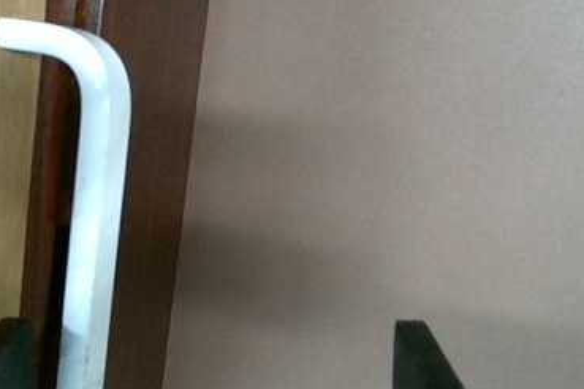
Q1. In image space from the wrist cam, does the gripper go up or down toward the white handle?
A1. The answer is up.

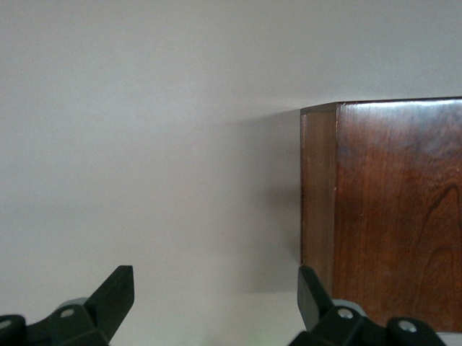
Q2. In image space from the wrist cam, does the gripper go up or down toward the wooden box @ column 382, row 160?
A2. The answer is up.

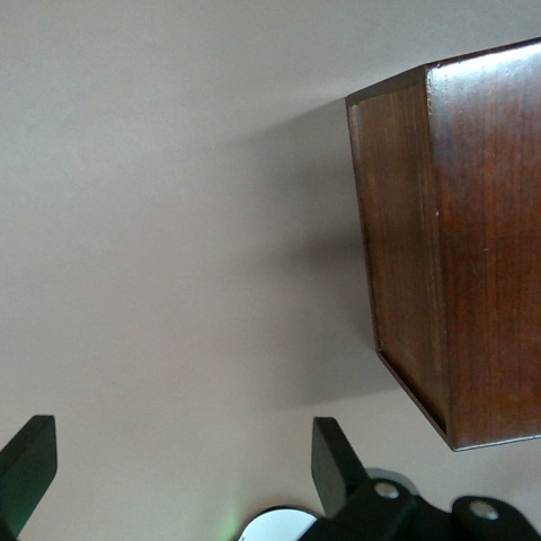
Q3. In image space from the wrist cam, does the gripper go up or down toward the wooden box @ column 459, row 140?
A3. The answer is up.

